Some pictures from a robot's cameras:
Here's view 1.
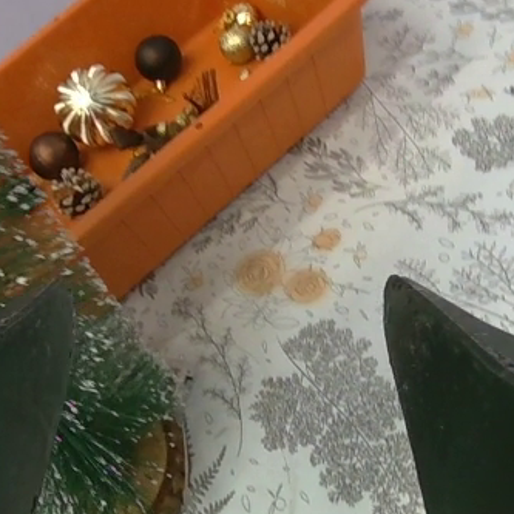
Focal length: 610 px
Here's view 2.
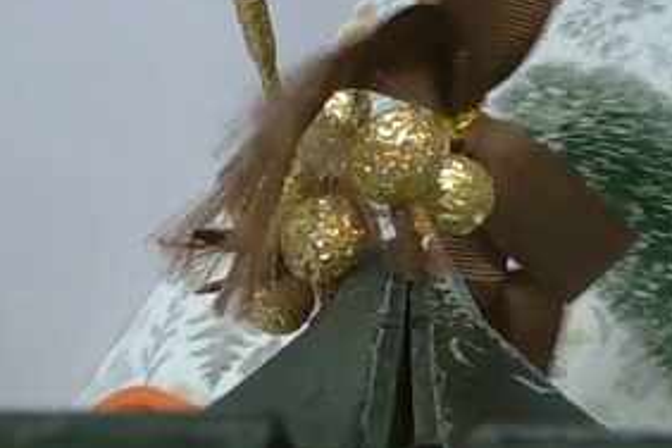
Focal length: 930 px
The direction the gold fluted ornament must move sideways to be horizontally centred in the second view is left.
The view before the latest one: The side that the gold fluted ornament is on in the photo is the left.
